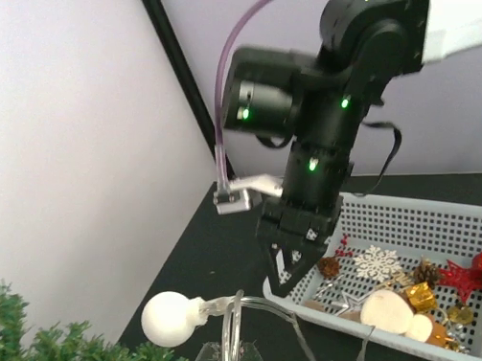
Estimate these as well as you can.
<question>Taking x to grow rightward, would the offset dx = x_centre - x_object for the white snowflake be negative or positive?</question>
<answer>negative</answer>
<question>A crop window starts centred on the image; to move it farther from the white snowflake, should it slide right or left?</question>
<answer>left</answer>
<question>To lose sight of the white basket at (x=442, y=232) as quickly as possible by panning, which way should the camera go, right or left?</question>
<answer>left</answer>
